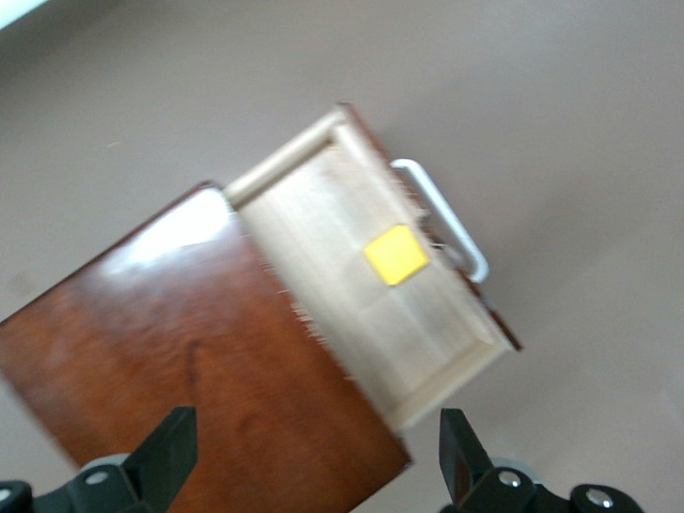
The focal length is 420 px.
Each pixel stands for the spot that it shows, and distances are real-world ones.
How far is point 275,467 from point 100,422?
0.168 metres

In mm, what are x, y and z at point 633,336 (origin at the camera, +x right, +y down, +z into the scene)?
(459, 120, 654)

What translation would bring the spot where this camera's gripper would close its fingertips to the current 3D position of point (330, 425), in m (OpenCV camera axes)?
(-0.004, 0.099, 0.239)

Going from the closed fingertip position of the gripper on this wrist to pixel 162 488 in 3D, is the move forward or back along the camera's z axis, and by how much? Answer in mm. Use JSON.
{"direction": "back", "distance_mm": 40}

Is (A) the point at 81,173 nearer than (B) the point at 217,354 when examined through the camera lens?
No

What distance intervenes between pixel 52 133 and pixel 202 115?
201 mm

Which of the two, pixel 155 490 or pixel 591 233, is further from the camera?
pixel 591 233

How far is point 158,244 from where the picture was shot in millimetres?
377

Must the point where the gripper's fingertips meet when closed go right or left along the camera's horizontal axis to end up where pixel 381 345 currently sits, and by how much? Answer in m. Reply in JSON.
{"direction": "right", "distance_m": 0.053}

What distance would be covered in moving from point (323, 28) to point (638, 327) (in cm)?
66.6

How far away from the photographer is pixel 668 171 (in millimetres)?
640

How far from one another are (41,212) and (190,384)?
0.372 metres

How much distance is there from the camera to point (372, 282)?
49.5 centimetres

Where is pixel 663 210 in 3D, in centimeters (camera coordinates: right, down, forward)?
(49.9, -8.0, 64.4)

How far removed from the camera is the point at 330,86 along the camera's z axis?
58.8cm

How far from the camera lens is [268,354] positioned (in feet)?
1.288

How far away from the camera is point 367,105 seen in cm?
59.4

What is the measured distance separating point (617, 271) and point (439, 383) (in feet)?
1.249

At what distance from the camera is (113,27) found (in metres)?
0.556

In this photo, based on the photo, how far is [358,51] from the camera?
1.931 ft

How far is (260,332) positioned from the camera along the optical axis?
15.38 inches

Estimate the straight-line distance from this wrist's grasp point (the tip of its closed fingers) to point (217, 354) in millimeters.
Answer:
251

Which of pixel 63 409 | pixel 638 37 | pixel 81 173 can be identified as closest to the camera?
pixel 63 409

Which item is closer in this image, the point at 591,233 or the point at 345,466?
the point at 345,466

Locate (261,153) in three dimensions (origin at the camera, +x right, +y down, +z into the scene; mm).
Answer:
(-119, -153, 586)

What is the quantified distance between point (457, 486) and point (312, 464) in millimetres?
317

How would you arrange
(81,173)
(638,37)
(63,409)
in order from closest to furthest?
(63,409), (81,173), (638,37)
